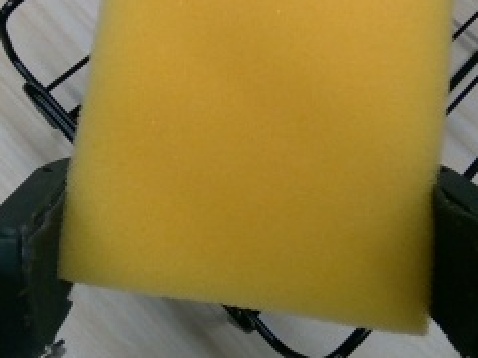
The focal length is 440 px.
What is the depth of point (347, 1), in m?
0.081
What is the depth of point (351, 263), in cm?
7.8
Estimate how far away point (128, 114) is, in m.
0.081
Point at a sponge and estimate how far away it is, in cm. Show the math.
Location: (256, 162)
Edge pixels: (86, 95), (439, 123)
Apparent size = √((439 − 86)² + (123 − 95)²) = 354 px
Real size ≈ 6.6 cm
Distance = focal length × real size ÷ apparent size = 440 × 6.6 ÷ 354 = 8.2 cm
